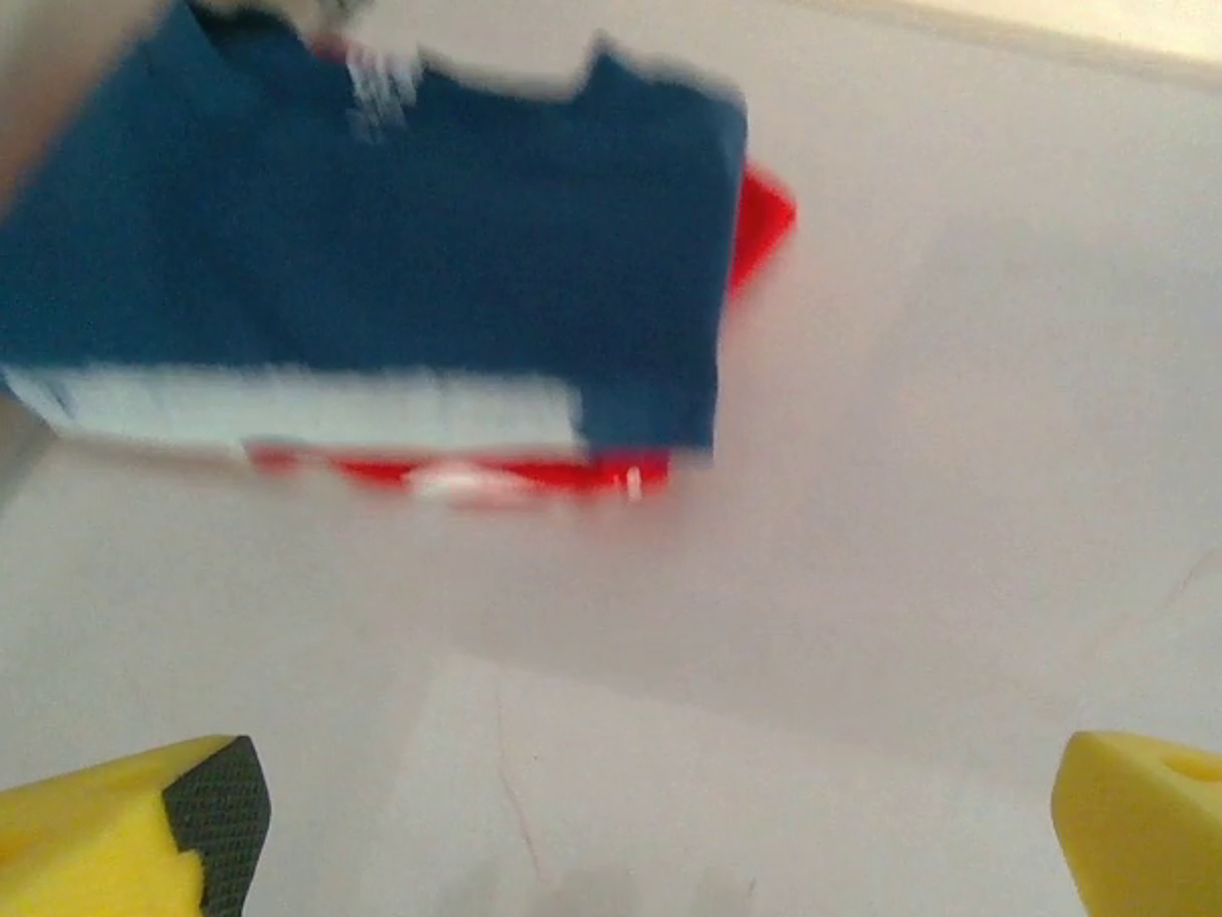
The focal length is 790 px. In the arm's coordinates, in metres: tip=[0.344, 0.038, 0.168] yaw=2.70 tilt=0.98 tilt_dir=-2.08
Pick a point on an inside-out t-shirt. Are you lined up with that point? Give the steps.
Inside-out t-shirt: at (402, 262)
Spot straight below the gripper: (609, 872)
Offset right in the image ≈ -0.068 m
Offset up in the image ≈ 0.166 m
Image right, in the arm's axes = (cos(yaw), sin(yaw)) = (cos(2.70), sin(2.70)) = (-0.904, 0.427)
Image up, in the arm's axes = (-sin(yaw), cos(yaw)) = (-0.427, -0.904)
Move = offset right * image right + offset up * image up = -0.068 * (-0.904, 0.427) + 0.166 * (-0.427, -0.904) = (-0.009, -0.179) m
Goal = tip + move = (0.344, 0.038) + (-0.009, -0.179) = (0.335, -0.141) m
Distance to move = sqrt((-0.009)^2 + (-0.179)^2) = 0.179 m
Lined up (within 0.02 m)? 0.179 >= 0.02, so no
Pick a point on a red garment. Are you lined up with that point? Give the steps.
Red garment: at (760, 218)
Spot straight below the gripper: (609, 872)
Offset right in the image ≈ 0.057 m
Offset up in the image ≈ 0.234 m
Image right, in the arm's axes = (cos(yaw), sin(yaw)) = (cos(2.70), sin(2.70)) = (-0.904, 0.427)
Image up, in the arm's axes = (-sin(yaw), cos(yaw)) = (-0.427, -0.904)
Move = offset right * image right + offset up * image up = 0.057 * (-0.904, 0.427) + 0.234 * (-0.427, -0.904) = (-0.151, -0.187) m
Goal = tip + move = (0.344, 0.038) + (-0.151, -0.187) = (0.193, -0.149) m
Distance to move = sqrt((-0.151)^2 + (-0.187)^2) = 0.240 m
Lined up (within 0.02 m)? 0.240 >= 0.02, so no
